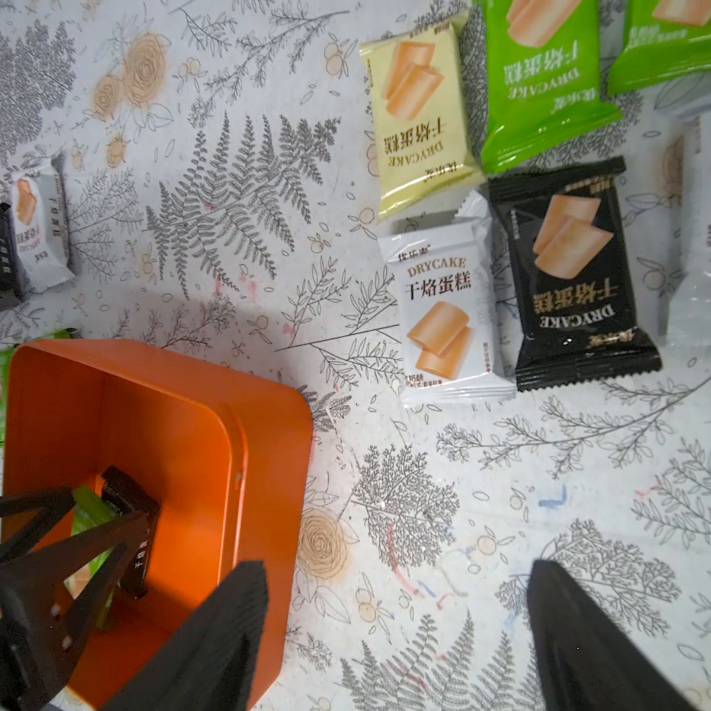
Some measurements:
What lateral offset separates the box at (178, 431) from the gripper's fingertips? In cm, please. Just the number. Positive means right.
-15
